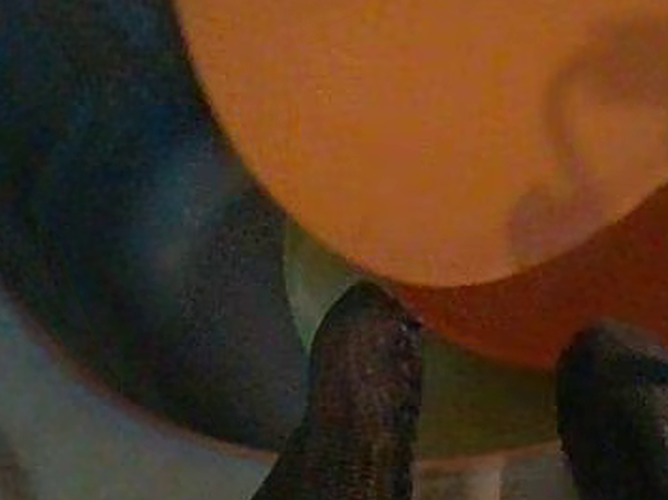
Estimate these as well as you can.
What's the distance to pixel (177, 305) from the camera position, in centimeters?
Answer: 34
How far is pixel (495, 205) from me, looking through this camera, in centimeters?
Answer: 16
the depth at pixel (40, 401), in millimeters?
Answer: 139
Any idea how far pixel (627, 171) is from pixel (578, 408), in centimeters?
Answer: 8
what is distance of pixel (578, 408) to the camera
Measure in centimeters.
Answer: 9
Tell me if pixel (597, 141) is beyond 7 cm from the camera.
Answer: yep
